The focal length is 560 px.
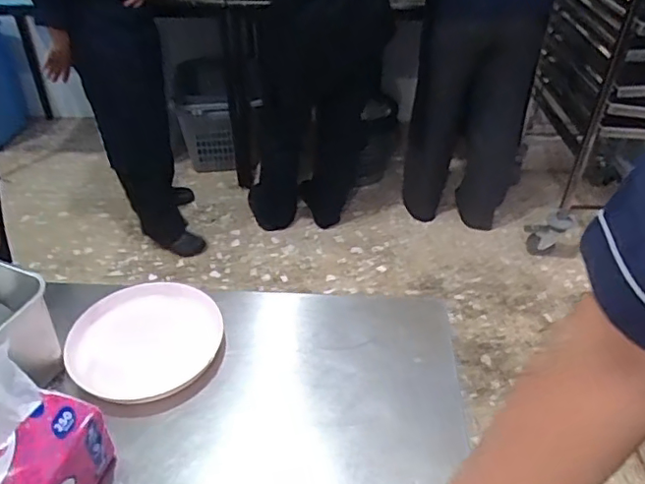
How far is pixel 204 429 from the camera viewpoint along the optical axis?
1.944 ft

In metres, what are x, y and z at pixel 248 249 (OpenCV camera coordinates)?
(-0.258, 0.026, 1.937)

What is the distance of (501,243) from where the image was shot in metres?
2.00

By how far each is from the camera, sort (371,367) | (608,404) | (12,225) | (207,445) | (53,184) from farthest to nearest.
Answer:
(53,184)
(12,225)
(371,367)
(207,445)
(608,404)

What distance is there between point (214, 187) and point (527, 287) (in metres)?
1.24

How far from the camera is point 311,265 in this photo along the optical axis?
190.2cm

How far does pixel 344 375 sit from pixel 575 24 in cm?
185.2

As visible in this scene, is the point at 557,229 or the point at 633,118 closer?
the point at 633,118

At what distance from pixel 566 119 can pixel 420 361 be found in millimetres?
1883

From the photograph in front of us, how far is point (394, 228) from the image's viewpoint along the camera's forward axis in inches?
82.68

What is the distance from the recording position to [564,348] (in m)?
0.32

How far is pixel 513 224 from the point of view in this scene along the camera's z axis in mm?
2077

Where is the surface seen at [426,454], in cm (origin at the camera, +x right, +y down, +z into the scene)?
(10.5, 21.6, 56.5)

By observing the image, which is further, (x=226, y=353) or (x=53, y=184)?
(x=53, y=184)

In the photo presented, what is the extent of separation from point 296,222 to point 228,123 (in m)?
0.51

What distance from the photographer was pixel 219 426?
59.7 centimetres

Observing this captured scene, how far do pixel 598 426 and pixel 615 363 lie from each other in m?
0.04

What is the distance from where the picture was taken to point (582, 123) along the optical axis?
225.0 centimetres

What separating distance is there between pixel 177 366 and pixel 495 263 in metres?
1.48

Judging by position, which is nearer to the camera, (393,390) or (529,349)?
(393,390)

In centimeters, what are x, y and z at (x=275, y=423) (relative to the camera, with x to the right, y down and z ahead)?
(-5.0, 19.5, 60.0)

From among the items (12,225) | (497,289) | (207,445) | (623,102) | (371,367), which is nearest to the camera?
(207,445)

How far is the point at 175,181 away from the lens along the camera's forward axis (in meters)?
2.28
